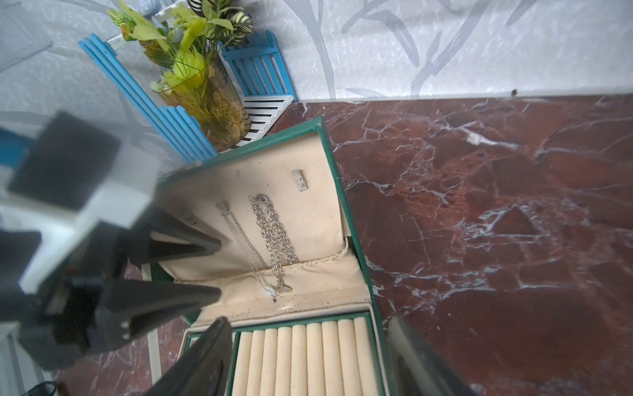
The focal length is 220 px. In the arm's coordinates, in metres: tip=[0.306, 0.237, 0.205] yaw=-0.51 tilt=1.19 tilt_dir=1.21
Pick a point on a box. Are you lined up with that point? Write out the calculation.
Box: at (330, 296)
Going straight down, the gripper lands at: (365, 364)
Offset right in the picture ~ -0.022 m
Offset up in the picture ~ 0.050 m
Picture right, in the arm's axes = (cos(yaw), sin(yaw)) = (cos(-0.51), sin(-0.51)) = (0.873, -0.488)
Picture up, in the arm's axes = (-sin(yaw), cos(yaw)) = (0.488, 0.873)
Move = offset right * picture right + offset up * picture up = -0.022 * (0.873, -0.488) + 0.050 * (0.488, 0.873) = (0.005, 0.054) m
New position = tip + move = (0.306, 0.237) + (0.005, 0.054) = (0.311, 0.291) m
Length of the move = sqrt(0.005**2 + 0.054**2) = 0.054 m
Lined up (within 0.02 m)? 0.054 >= 0.02, so no
